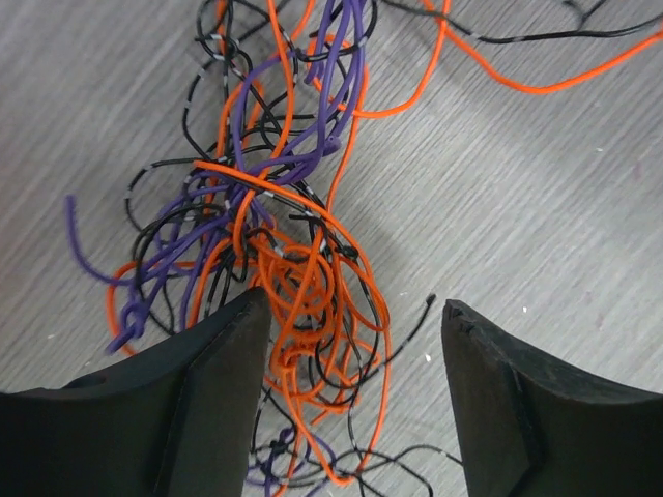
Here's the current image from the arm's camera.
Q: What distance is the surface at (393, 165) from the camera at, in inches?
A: 6.8 in
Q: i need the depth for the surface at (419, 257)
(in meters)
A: 0.183 m
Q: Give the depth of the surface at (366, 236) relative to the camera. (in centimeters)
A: 17.8 cm
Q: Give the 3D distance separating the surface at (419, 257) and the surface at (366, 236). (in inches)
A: 1.0 in
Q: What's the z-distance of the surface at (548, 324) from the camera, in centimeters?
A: 20.2 cm
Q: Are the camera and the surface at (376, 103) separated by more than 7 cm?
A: Yes
